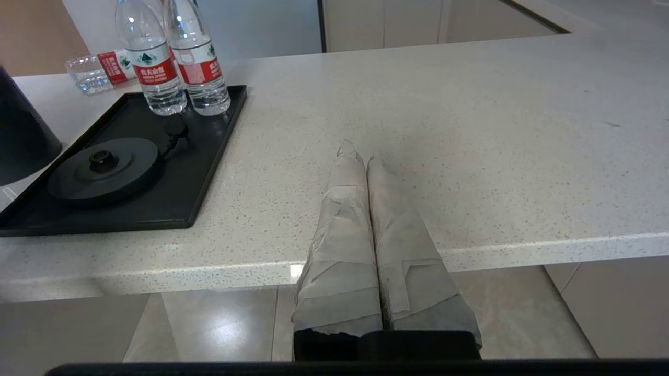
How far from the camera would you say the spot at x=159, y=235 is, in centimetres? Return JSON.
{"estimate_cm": 38.8}
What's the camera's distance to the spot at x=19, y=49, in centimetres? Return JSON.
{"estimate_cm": 203.3}
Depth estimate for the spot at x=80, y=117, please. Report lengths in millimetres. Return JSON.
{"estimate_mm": 604}
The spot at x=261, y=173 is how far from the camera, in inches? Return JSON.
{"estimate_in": 18.1}
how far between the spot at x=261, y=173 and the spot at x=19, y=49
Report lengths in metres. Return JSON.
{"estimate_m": 2.549}
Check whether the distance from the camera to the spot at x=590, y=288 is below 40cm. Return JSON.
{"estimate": false}
